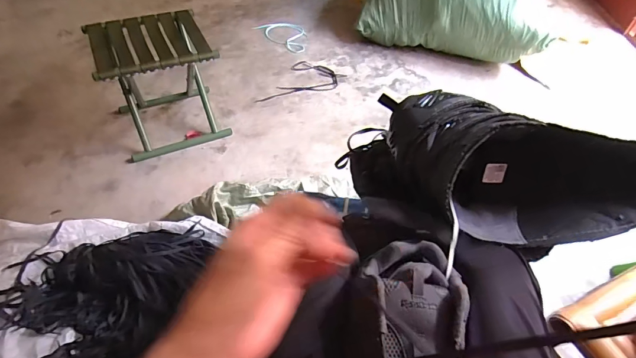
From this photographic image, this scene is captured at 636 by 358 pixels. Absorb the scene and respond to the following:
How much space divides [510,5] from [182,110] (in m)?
1.256

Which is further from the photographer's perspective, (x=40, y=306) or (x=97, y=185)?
(x=97, y=185)

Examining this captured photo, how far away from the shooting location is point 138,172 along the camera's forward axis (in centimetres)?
106.2

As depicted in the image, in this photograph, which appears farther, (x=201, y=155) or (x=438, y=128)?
(x=201, y=155)

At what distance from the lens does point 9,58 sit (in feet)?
4.603

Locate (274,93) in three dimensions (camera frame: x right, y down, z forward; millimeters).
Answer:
(-164, -323, 1354)

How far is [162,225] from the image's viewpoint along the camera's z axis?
0.848 meters

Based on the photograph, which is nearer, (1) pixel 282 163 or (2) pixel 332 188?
(2) pixel 332 188

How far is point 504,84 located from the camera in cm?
151.1

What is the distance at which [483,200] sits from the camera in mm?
471

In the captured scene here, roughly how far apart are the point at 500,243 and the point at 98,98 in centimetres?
139.6

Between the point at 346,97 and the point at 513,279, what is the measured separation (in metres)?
1.076

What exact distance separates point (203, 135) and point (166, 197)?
0.272 meters

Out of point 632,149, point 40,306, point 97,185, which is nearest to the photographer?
point 632,149

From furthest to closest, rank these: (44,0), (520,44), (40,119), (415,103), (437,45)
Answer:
(44,0) → (437,45) → (520,44) → (40,119) → (415,103)

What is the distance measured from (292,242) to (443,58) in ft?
5.222

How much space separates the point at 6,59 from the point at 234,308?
1745mm

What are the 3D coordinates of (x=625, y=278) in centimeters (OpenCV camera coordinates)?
(55.1, 17.8, 64.2)

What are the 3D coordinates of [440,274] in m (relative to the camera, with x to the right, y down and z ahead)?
(0.131, 0.102, 0.383)

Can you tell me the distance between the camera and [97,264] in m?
0.746

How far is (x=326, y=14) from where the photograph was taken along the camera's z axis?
1773mm

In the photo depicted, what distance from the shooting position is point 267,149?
1.162 m

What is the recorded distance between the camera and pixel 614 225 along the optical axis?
41.2cm
